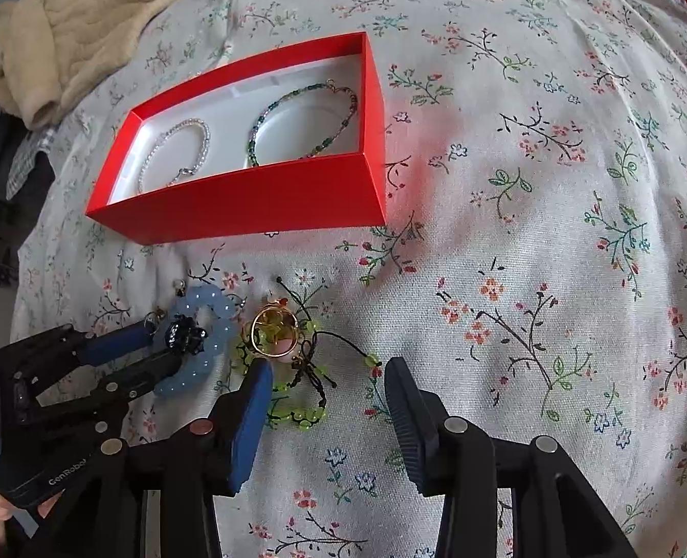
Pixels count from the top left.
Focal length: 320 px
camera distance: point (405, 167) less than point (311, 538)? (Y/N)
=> N
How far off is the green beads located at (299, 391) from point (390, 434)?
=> approx. 4.7 centimetres
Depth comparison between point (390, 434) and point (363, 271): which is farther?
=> point (363, 271)
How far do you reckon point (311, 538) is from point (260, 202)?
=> approx. 16.4 centimetres
